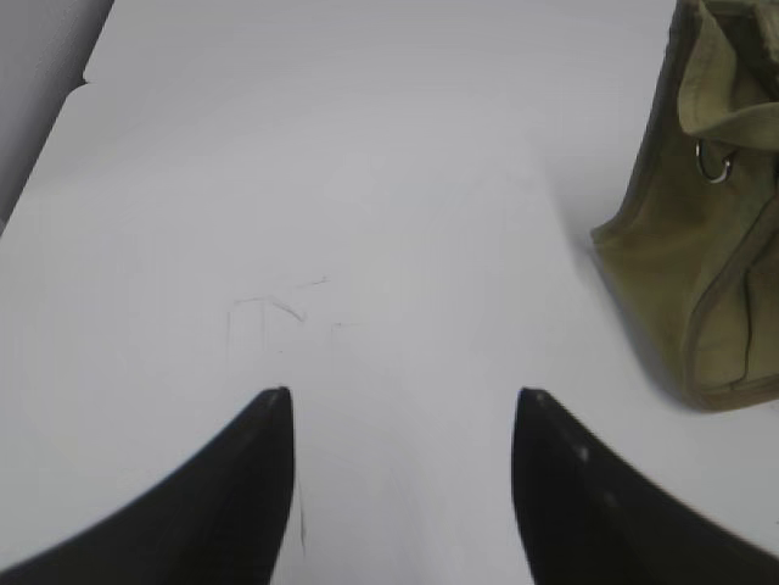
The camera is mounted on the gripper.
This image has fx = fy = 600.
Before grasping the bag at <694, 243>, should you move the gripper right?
yep

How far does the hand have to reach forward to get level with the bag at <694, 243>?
Along the tool axis, the bag at <694, 243> sits beyond the tool tip by 0.188 metres.

